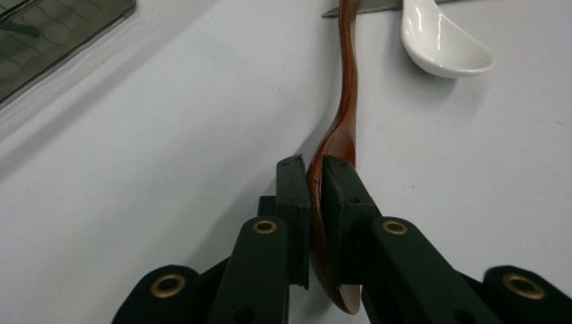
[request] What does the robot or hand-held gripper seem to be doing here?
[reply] picking up a wooden spoon
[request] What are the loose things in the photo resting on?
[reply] on a plain white surface
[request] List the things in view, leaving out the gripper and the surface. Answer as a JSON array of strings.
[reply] ["brown wooden spoon", "white spoon", "pointed metal object", "dark see-through tray or container"]
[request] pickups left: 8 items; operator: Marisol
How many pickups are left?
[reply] 8 items
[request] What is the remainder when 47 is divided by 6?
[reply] The remainder is 5.
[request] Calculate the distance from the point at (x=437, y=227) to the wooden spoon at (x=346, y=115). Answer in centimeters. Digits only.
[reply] 6.4
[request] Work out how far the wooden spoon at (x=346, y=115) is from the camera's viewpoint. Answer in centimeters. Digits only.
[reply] 13.4
